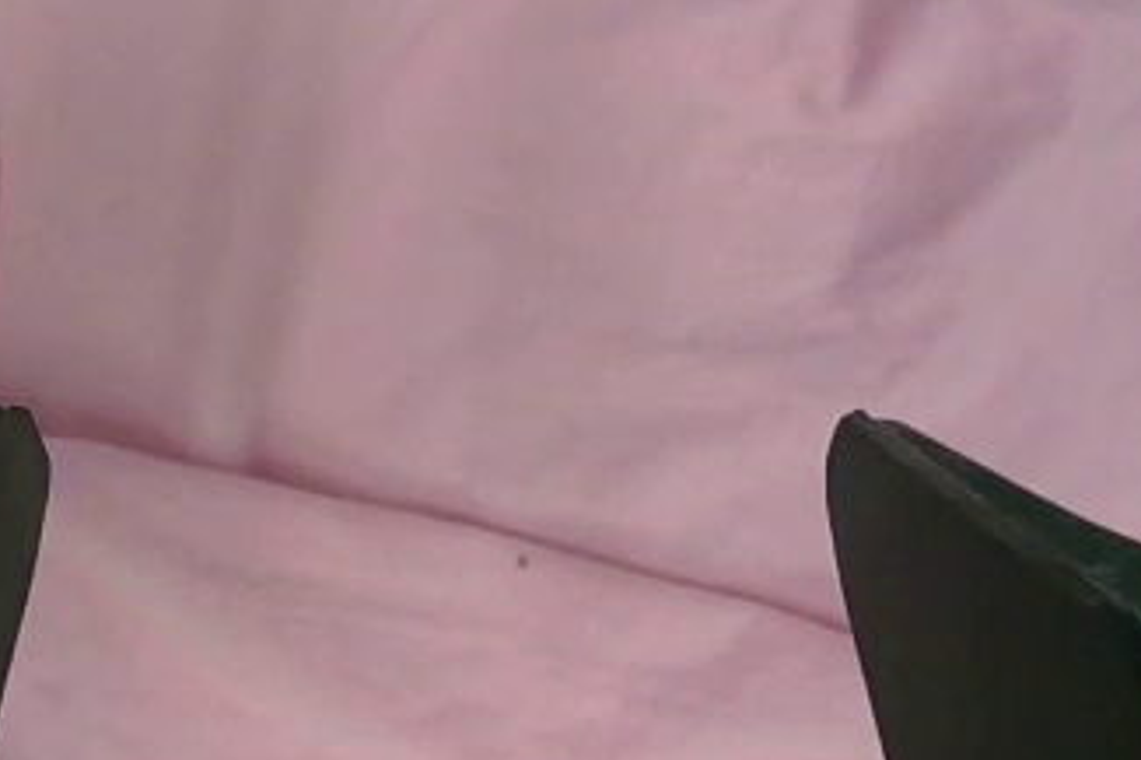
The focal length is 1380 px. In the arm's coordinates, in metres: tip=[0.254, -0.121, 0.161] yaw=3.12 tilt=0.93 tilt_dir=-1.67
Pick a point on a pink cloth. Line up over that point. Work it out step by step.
Pink cloth: pixel (526, 61)
Where the gripper would land: (371, 398)
Offset right in the picture ≈ 0.032 m
Offset up in the picture ≈ 0.072 m
Picture right, in the arm's axes = (cos(yaw), sin(yaw)) = (cos(3.12), sin(3.12)) = (-1.000, 0.022)
Picture up, in the arm's axes = (-sin(yaw), cos(yaw)) = (-0.022, -1.000)
Move = offset right * picture right + offset up * picture up = 0.032 * (-1.000, 0.022) + 0.072 * (-0.022, -1.000) = (-0.034, -0.071) m
Target = tip + move = (0.254, -0.121) + (-0.034, -0.071) = (0.220, -0.192) m
Length of the move = sqrt((-0.034)^2 + (-0.071)^2) = 0.079 m
Lined up before the move (within 0.02 m)? 0.079 >= 0.02, so no
